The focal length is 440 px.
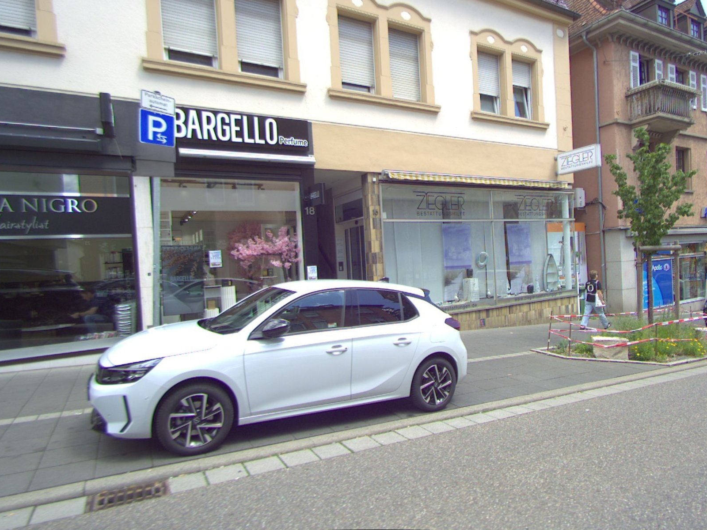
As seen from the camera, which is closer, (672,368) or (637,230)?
(672,368)

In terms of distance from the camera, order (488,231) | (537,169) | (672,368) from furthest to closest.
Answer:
(537,169), (488,231), (672,368)

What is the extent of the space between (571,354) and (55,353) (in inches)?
369

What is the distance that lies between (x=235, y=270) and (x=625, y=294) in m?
12.9

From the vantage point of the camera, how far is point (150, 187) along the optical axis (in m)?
7.93

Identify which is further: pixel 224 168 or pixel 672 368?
pixel 224 168

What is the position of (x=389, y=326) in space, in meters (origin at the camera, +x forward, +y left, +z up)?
(4.72, -0.40, -0.65)

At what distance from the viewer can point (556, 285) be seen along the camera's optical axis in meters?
13.2

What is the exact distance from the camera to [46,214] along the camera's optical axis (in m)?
7.22

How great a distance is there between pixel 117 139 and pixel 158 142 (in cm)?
246

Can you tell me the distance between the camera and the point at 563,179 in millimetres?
12786

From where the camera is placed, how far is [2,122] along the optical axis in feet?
22.9

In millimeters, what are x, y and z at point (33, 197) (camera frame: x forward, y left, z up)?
(7162, 4988, 1008)

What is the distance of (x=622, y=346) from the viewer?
7702mm

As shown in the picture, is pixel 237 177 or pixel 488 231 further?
pixel 488 231

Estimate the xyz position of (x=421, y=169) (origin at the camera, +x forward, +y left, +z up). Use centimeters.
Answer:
(1034, -164, 220)

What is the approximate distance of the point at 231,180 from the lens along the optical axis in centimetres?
902

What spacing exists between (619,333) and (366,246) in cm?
542

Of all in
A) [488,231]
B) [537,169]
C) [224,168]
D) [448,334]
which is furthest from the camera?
[537,169]

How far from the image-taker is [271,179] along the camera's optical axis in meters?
9.31

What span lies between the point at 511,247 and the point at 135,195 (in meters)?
9.91

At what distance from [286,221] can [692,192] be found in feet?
53.4

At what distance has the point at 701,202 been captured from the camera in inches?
668
